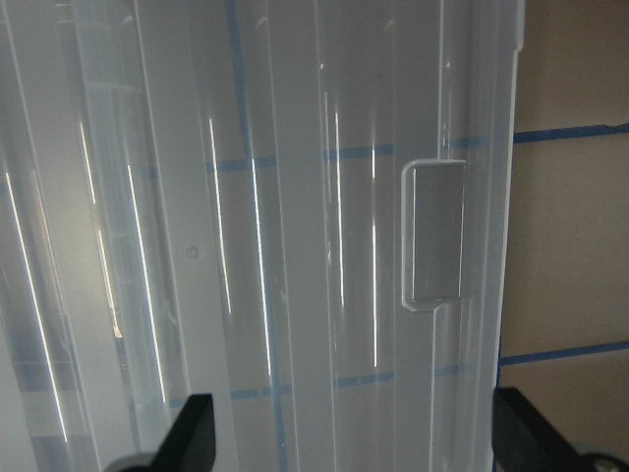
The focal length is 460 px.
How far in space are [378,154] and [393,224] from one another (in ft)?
0.228

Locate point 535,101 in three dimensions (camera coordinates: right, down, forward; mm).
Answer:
(204, -125, 425)

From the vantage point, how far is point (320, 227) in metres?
0.438

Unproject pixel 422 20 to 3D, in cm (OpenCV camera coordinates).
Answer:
(9.2, -18.8, 39.8)

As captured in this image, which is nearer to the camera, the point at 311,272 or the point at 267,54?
the point at 267,54

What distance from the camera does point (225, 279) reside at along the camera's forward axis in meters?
0.443

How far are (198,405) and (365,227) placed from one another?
12.71 inches

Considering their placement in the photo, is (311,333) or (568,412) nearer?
(311,333)

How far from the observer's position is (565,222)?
46.0cm

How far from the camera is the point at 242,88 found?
39.8cm

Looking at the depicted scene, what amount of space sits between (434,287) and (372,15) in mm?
263

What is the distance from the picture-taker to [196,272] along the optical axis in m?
0.438

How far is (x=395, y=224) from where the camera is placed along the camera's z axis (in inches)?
17.51

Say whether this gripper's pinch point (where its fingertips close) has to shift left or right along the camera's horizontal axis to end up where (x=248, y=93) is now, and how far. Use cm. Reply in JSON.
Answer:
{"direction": "left", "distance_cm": 7.2}

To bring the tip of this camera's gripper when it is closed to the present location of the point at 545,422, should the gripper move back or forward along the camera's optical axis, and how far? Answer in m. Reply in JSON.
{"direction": "back", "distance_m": 0.038}

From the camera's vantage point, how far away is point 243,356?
46.6 cm

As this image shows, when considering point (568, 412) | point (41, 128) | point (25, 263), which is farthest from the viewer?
point (568, 412)

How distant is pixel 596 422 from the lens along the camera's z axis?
531mm

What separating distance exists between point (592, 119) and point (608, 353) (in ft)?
0.854

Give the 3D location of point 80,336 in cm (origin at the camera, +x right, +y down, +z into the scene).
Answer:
(-22.8, 9.7, 44.1)

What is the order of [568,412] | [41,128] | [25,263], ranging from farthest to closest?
[568,412]
[25,263]
[41,128]

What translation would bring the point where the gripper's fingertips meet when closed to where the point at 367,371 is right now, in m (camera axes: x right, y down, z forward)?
(0.042, 0.086, 0.325)

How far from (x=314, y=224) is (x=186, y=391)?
21.8 cm

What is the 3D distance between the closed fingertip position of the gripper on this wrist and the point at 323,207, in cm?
28.6

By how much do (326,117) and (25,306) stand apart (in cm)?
33.2

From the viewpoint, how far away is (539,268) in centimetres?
47.2

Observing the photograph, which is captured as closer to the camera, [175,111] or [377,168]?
[175,111]
